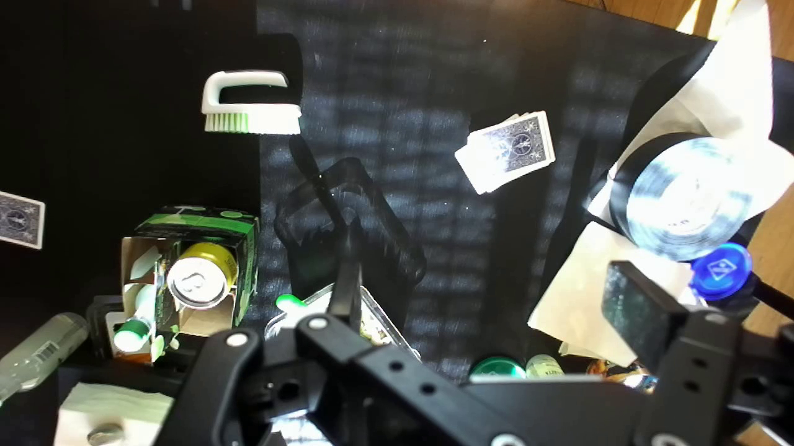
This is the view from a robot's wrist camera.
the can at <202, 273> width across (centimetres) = 5.6
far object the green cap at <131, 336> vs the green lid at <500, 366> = green lid
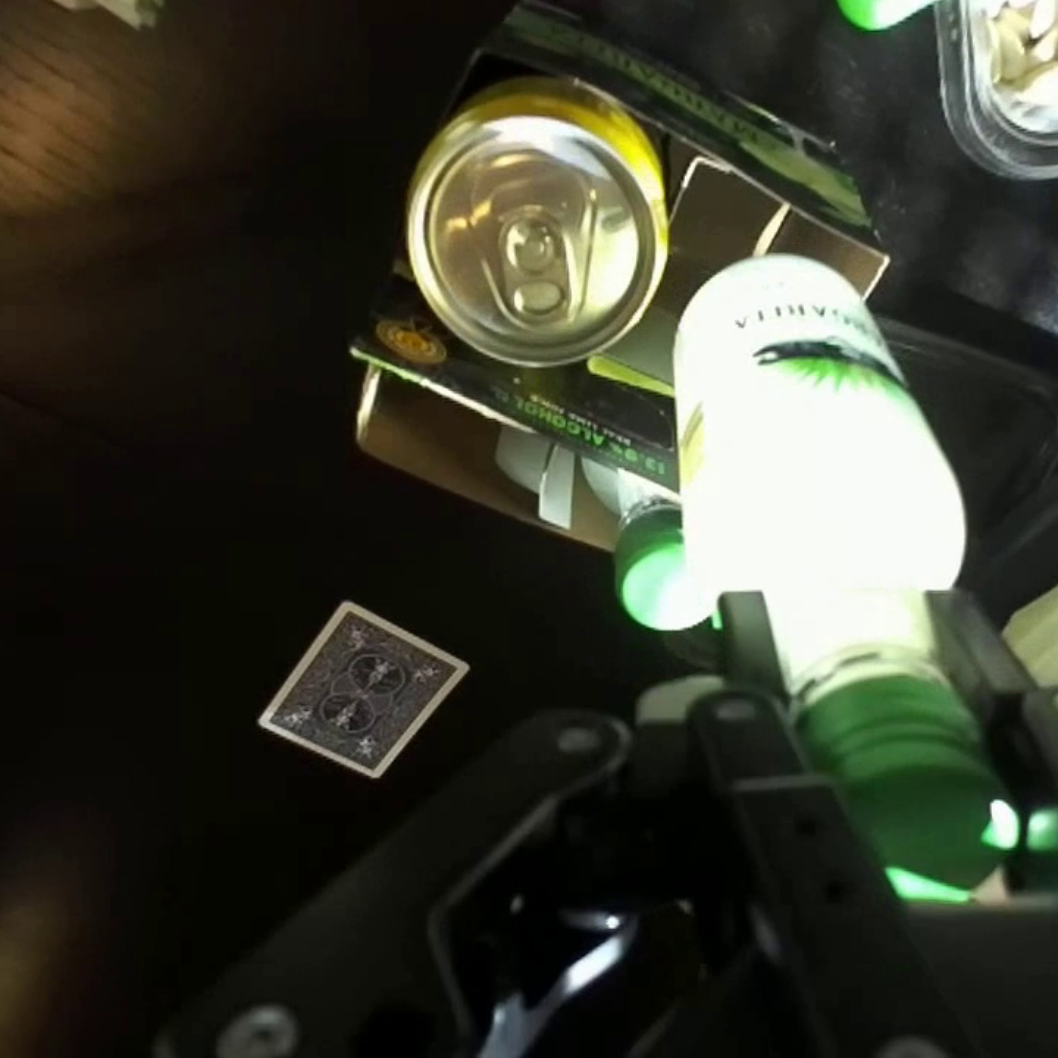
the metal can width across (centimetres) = 5.4
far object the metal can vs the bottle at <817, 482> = metal can
